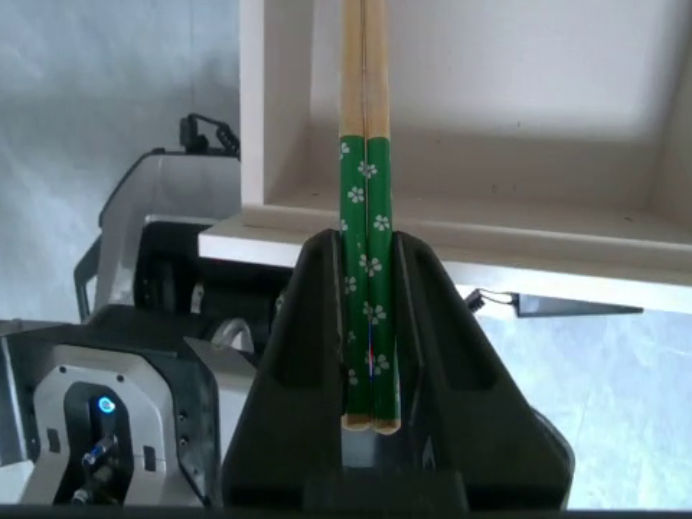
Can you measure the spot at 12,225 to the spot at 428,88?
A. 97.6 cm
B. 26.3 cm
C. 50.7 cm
A.
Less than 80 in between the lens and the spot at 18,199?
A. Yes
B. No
A.
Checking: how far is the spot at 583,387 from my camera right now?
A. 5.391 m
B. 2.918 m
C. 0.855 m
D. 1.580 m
C.
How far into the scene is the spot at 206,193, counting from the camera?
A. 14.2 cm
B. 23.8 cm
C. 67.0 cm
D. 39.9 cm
C.
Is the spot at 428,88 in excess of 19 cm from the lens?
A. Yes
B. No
A.
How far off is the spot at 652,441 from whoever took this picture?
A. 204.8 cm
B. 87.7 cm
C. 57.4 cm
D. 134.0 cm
B.
